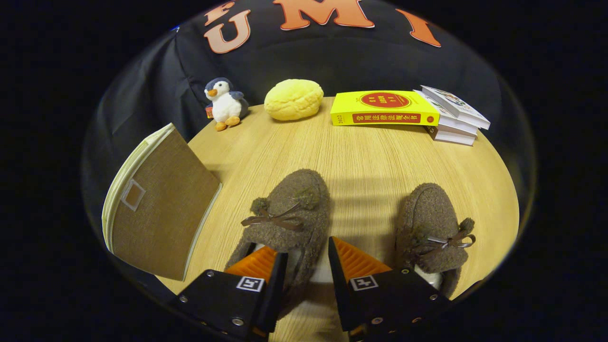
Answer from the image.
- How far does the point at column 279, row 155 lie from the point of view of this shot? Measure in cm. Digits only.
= 33.0
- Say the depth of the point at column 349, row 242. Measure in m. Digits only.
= 0.184
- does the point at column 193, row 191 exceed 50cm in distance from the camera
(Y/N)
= N.
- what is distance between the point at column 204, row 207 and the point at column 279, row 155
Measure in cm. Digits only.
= 20.2
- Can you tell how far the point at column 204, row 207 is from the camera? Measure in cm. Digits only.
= 25.1
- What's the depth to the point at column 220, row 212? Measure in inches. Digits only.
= 10.2
